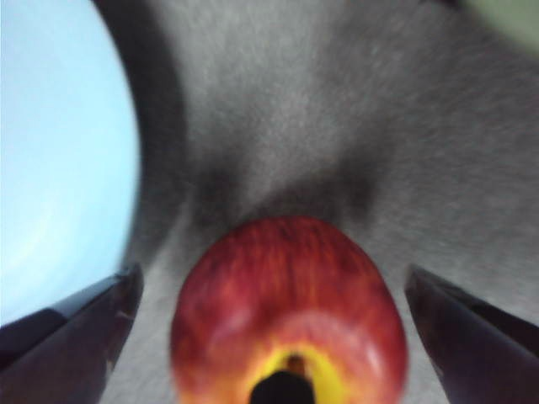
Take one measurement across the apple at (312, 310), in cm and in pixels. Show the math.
Actual size ≈ 5.9 cm
Opposite edges: (176, 310), (397, 310)
Apparent size = 397 − 176 = 221 px
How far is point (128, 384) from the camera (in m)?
0.165
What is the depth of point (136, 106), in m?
0.152
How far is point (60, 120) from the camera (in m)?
0.146
